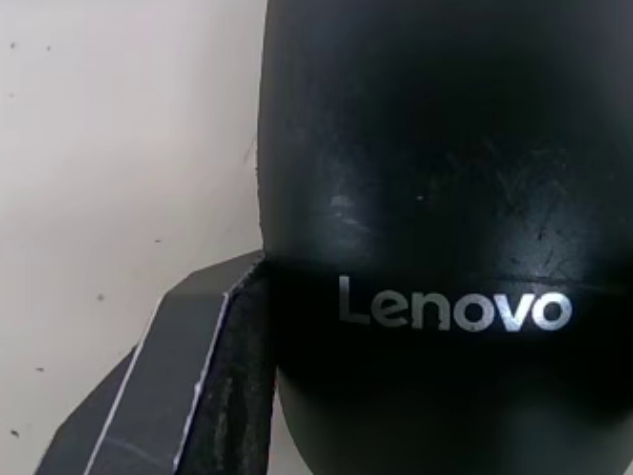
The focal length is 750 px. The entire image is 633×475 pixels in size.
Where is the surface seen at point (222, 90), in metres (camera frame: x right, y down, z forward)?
(-0.014, -0.022, 0.112)

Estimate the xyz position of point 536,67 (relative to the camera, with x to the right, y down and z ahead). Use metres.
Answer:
(0.025, -0.019, 0.081)

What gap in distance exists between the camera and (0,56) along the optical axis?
0.385 ft

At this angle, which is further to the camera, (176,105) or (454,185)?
(176,105)

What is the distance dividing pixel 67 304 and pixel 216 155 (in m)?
0.030

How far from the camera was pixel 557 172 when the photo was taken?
7.9 cm

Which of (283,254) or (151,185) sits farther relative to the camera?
(151,185)

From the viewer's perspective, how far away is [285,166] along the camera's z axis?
0.295ft

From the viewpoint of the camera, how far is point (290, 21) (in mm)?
94

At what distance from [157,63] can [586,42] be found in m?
0.064

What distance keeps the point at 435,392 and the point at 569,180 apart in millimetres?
27

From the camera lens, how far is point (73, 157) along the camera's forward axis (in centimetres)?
11.1

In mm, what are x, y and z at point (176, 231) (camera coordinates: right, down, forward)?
(-20, -1, 107)

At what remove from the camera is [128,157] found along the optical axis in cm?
11.1

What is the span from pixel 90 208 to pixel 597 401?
0.241 feet

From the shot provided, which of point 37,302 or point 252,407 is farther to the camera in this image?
point 37,302

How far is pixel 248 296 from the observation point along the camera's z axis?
0.082 m

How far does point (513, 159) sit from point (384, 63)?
0.019m

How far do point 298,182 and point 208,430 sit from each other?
1.33 inches

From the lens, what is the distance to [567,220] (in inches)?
3.11

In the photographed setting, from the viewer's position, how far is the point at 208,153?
0.110m
